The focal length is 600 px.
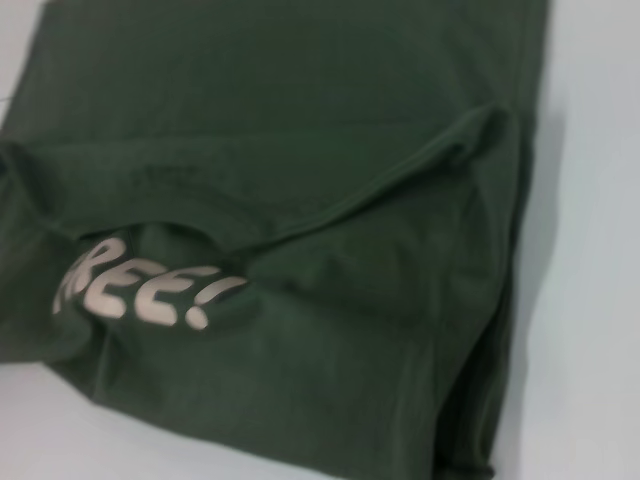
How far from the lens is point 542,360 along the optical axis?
27.5cm

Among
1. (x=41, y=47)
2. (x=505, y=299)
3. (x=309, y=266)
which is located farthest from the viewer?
(x=41, y=47)

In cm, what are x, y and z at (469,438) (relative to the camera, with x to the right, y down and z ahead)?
(6.5, 8.9, 27.5)

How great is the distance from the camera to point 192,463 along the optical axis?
0.344 m

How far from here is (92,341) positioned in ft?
1.328

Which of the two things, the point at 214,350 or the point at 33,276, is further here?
the point at 33,276

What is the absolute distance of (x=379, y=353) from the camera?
0.306 meters

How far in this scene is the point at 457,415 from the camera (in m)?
0.282

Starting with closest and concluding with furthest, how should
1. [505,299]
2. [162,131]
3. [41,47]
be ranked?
1. [505,299]
2. [162,131]
3. [41,47]

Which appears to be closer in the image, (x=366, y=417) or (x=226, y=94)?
(x=366, y=417)

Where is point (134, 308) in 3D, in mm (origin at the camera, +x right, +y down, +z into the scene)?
(-117, 41, 372)

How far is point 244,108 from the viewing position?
44.7 cm

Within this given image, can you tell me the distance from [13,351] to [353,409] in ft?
0.963

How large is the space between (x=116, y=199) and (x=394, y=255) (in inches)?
9.77

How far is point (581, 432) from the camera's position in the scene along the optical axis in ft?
0.840

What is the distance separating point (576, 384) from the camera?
26.4cm

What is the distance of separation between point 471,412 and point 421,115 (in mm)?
171

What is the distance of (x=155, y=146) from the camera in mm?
480

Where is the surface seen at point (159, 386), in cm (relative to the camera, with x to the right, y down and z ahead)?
(-10.1, 8.8, 36.9)

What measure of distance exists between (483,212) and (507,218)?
1.4 centimetres

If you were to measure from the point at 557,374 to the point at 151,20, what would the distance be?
1.570 ft

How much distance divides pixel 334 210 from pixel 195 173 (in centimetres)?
14.3
